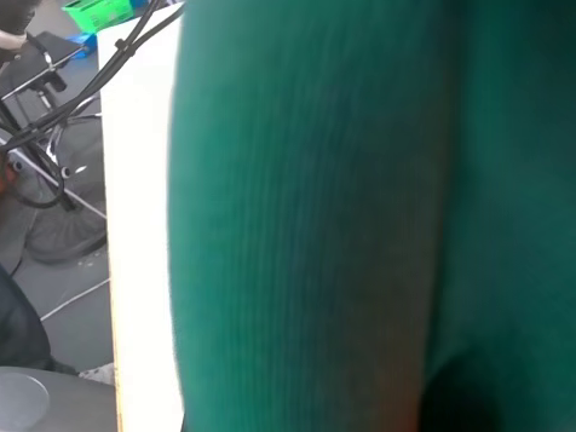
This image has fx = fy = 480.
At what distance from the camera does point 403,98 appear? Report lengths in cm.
5.1 cm.
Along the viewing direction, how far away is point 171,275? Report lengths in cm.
5.6 cm.
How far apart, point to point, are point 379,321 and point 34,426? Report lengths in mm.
393 mm.
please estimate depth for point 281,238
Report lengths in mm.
50 mm.
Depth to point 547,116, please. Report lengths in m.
0.055 m.
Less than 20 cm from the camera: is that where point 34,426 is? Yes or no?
No.
